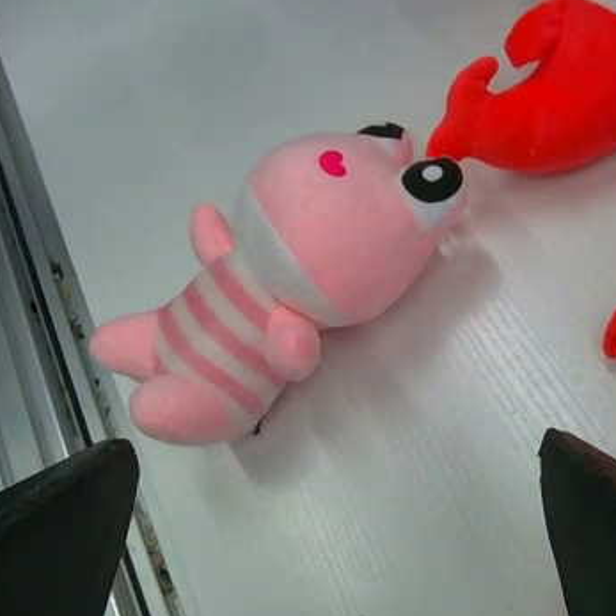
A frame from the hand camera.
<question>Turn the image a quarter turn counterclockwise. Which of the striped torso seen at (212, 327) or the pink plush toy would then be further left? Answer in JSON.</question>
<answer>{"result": "the pink plush toy"}</answer>
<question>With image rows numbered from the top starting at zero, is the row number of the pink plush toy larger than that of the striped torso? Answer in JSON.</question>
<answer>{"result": "no"}</answer>
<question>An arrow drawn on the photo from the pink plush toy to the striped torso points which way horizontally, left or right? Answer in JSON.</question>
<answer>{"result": "left"}</answer>
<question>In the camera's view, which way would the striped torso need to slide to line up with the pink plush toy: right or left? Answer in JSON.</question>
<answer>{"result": "right"}</answer>
